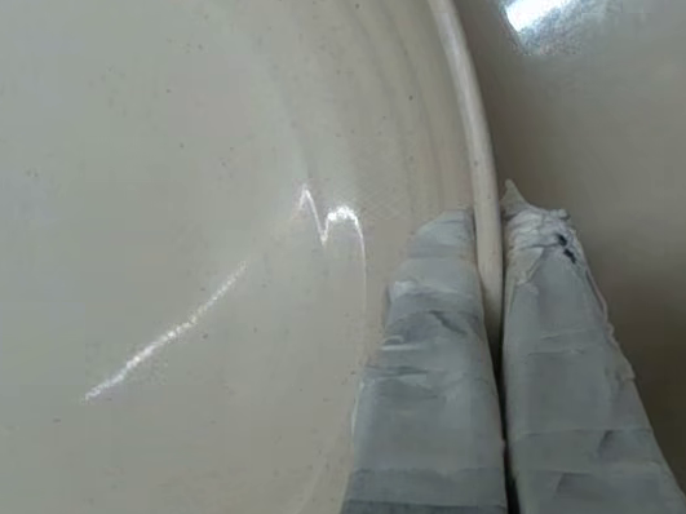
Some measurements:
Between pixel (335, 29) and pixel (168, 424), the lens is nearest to pixel (335, 29).
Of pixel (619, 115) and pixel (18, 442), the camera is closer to pixel (619, 115).
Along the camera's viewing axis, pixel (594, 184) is 14 cm out.
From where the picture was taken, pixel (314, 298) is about 17 cm away.
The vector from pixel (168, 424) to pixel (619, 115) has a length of 11 cm.
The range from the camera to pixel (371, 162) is 16 cm.
